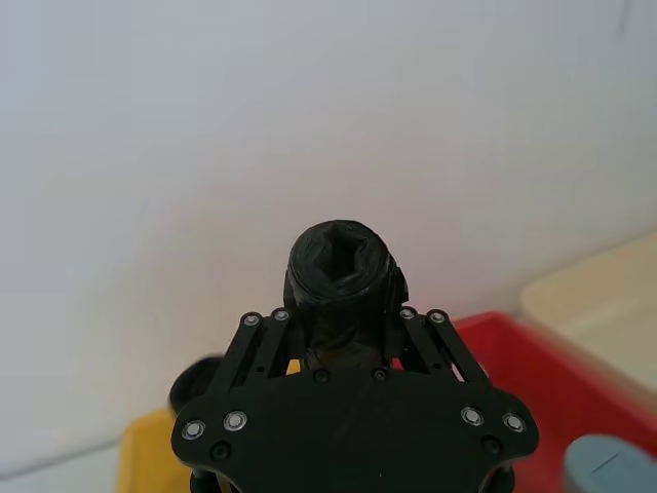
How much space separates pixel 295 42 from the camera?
31.1cm

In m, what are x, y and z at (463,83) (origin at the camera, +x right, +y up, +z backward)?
(0.128, 0.155, -0.378)

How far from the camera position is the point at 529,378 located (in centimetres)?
37.2

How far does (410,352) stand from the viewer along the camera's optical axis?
0.486 feet

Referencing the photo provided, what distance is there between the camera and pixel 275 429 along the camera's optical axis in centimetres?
10.0

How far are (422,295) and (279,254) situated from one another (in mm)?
180

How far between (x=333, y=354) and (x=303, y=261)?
40 millimetres

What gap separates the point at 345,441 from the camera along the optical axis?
97mm

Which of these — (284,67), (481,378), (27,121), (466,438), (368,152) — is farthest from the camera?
(368,152)

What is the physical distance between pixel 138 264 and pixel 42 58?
15.3 centimetres

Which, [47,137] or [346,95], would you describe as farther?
[346,95]

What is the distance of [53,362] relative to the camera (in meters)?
0.32

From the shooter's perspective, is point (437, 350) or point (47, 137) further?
point (47, 137)

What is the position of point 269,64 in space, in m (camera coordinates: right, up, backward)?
(-0.045, 0.142, -0.310)

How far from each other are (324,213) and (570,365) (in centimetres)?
24.3

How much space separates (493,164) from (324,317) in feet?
1.15

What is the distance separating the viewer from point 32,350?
12.20 inches

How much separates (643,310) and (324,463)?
597 mm

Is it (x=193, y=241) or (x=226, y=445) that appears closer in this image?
(x=226, y=445)

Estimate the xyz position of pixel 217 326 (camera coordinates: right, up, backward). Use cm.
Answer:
(-9.9, -7.0, -36.2)

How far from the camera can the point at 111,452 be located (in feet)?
1.20

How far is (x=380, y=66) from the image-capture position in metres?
0.34

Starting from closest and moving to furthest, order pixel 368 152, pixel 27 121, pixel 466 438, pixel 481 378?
1. pixel 466 438
2. pixel 481 378
3. pixel 27 121
4. pixel 368 152
